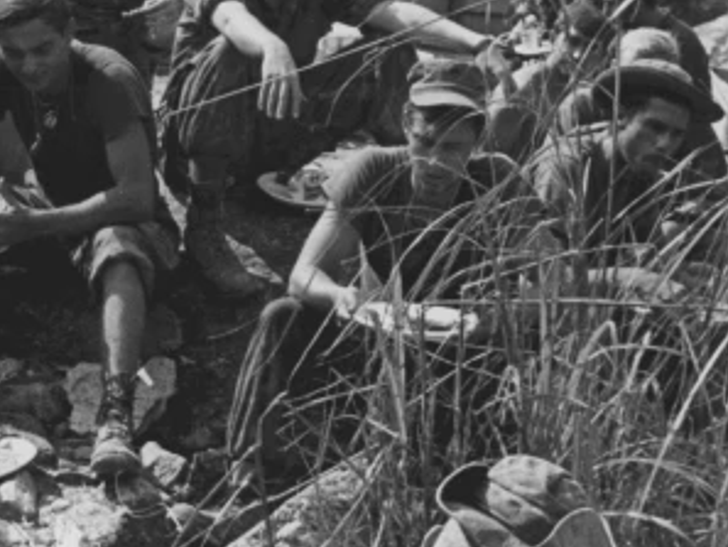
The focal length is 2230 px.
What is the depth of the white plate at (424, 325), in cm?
406.6
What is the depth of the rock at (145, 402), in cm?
611.3
